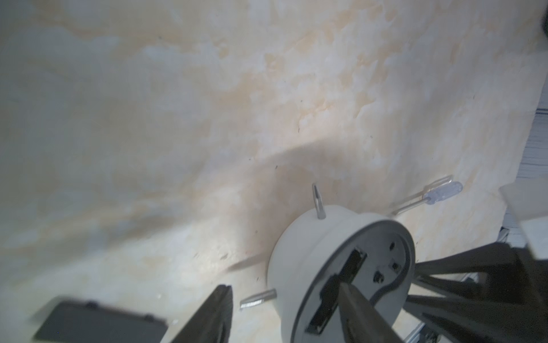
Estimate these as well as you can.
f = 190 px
sensor-to-point (380, 78) distance: 155 millimeters
sensor-to-point (394, 76) distance: 163 millimeters
sensor-to-point (123, 89) distance: 84 millimeters
sensor-to-point (298, 305) distance: 106 millimeters
sensor-to-point (244, 286) distance: 143 millimeters
sensor-to-point (325, 293) distance: 111 millimeters
point (245, 299) depth (from camera): 146 millimeters
3D dist point (380, 78) to point (298, 305): 166 millimeters
